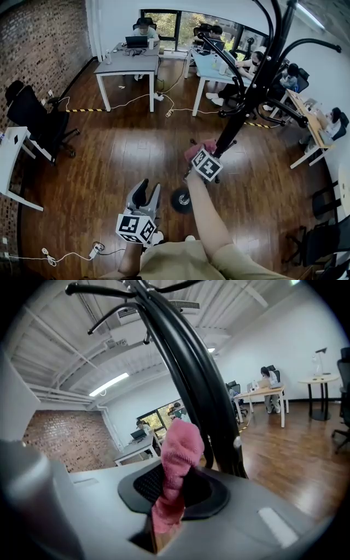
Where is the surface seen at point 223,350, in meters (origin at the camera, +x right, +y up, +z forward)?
(2.037, 2.871, 2.636)

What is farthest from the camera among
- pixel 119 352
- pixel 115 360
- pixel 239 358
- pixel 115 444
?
pixel 115 444

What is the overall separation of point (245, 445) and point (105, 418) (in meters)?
4.744

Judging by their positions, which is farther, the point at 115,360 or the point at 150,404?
the point at 150,404

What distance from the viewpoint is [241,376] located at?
2.586 metres

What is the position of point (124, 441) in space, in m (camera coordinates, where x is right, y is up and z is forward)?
(-2.210, -1.021, 3.231)

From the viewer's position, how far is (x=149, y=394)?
3.419 meters

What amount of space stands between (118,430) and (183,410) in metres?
2.904

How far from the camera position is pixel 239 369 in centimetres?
251.9

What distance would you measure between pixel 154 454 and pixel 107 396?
2.630m

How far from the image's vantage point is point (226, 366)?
9.708 feet

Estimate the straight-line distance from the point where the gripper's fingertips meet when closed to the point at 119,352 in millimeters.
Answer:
2219

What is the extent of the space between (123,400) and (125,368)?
52.99 inches

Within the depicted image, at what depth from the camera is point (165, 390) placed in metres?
3.587

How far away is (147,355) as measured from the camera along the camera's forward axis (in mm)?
2182

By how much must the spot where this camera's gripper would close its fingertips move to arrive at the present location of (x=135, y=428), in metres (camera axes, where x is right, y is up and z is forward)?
(-1.701, -0.410, 3.257)

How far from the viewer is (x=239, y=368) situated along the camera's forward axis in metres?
2.503

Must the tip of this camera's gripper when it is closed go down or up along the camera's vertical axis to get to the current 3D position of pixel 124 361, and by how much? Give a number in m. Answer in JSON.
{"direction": "up", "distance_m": 1.716}

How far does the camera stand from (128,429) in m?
3.274

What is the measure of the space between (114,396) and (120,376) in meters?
1.236

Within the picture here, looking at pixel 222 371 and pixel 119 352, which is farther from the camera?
pixel 222 371

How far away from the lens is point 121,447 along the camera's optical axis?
144.1cm

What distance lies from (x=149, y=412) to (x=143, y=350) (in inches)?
93.30

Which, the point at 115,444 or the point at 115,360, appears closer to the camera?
the point at 115,360

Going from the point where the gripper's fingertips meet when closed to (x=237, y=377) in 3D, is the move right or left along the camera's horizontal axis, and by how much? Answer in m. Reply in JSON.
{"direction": "right", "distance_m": 2.606}

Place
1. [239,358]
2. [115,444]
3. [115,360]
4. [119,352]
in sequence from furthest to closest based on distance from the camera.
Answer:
[115,444]
[239,358]
[115,360]
[119,352]

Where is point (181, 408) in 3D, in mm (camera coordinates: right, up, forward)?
(176, 262, 2240)
